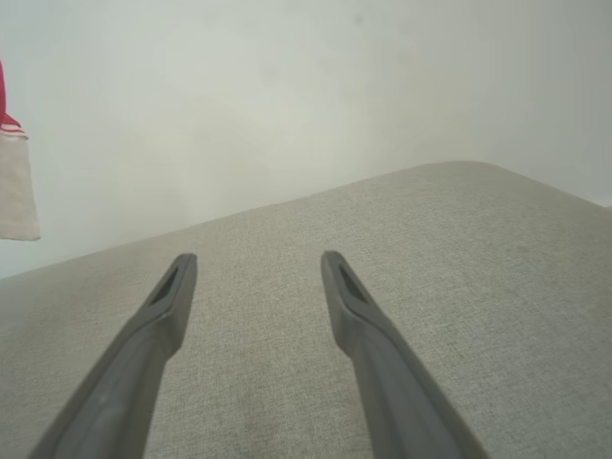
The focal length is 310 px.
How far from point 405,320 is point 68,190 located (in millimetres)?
598

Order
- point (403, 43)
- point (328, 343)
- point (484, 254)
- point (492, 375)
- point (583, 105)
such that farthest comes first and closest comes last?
point (583, 105) > point (403, 43) > point (484, 254) > point (328, 343) > point (492, 375)

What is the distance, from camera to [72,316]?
0.263 m

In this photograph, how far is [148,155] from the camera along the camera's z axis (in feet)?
1.725

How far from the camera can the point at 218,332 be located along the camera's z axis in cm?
22.2

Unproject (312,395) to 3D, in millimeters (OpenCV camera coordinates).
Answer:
(5, 97, 174)

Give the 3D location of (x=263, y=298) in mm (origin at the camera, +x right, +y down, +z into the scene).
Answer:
(-34, 56, 248)

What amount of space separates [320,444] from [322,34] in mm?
547

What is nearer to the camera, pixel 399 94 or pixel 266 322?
pixel 266 322

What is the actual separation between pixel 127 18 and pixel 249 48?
0.184m

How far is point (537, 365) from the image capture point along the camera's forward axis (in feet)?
0.576

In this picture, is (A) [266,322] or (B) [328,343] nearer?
(B) [328,343]

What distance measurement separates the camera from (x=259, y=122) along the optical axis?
54.1 cm

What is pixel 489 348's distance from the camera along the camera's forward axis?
18.8cm

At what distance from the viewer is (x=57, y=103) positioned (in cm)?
46.6

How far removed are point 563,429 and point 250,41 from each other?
0.558m

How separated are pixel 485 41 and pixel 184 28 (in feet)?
1.599

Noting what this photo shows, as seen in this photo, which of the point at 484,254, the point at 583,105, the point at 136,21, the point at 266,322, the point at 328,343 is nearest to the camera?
the point at 328,343

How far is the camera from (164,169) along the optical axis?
0.541 m

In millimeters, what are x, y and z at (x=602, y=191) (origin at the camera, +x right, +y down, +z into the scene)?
(647, -82, 724)

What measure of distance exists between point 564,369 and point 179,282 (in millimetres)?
205

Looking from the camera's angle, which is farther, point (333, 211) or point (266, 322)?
point (333, 211)

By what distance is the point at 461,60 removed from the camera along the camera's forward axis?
56.4cm
